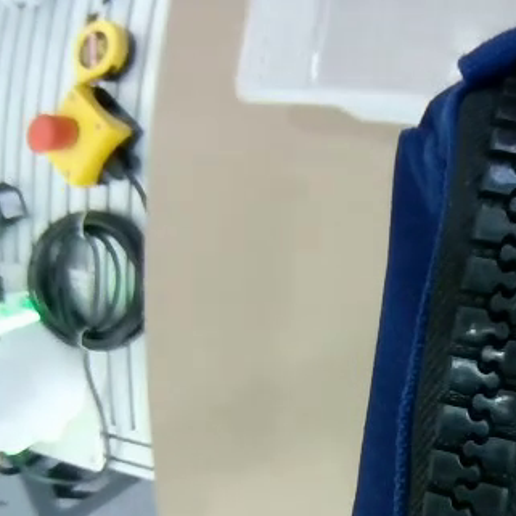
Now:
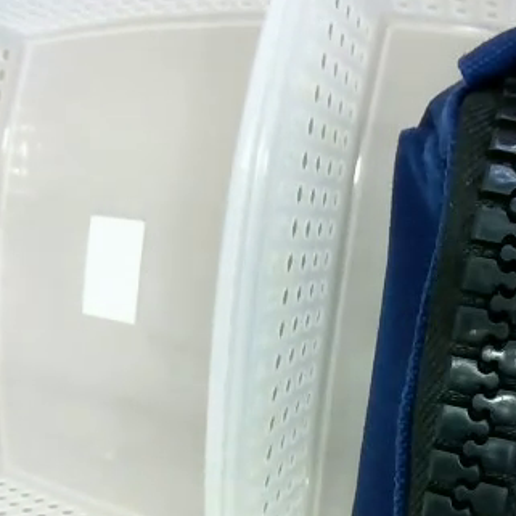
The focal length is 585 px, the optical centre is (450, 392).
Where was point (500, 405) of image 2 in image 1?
moved
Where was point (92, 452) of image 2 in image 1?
[446, 51]
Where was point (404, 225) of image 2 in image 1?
on the gripper
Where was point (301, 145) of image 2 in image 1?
out of view
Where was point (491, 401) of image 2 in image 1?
moved
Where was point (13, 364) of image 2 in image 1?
out of view
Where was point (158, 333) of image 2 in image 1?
out of view
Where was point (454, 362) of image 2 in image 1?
moved
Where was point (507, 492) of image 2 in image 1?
on the gripper
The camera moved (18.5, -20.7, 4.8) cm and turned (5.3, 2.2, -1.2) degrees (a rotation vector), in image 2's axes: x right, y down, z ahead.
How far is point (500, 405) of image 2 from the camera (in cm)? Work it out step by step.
Match in image 1: it moved, so can't triangulate
Depth ≈ 8.8 cm
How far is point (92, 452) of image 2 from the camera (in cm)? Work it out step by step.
Match in image 1: (446, 51)
Lens distortion: too large to triangulate
Depth ≈ 27.7 cm
